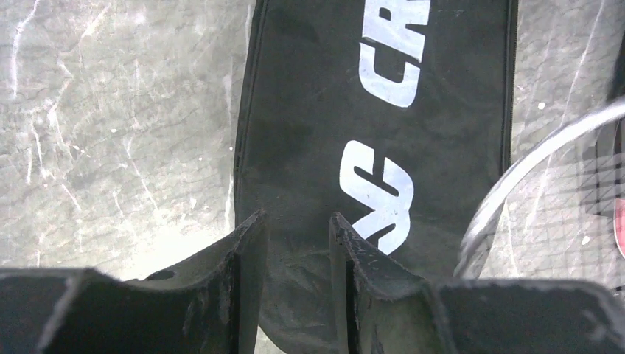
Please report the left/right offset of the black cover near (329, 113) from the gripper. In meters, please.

0.018m to the right

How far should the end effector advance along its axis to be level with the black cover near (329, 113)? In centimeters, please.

11.0cm

